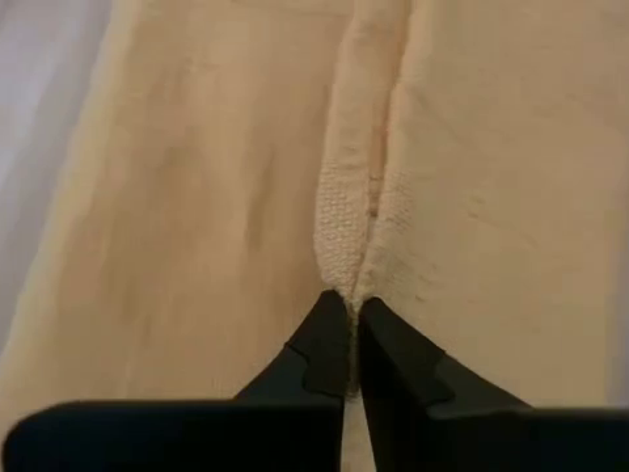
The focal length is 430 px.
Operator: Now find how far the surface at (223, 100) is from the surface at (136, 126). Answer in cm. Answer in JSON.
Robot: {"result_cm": 3.9}
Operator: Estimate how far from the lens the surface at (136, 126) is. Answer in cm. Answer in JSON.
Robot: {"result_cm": 18.2}
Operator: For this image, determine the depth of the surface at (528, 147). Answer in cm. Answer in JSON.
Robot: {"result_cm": 18.3}
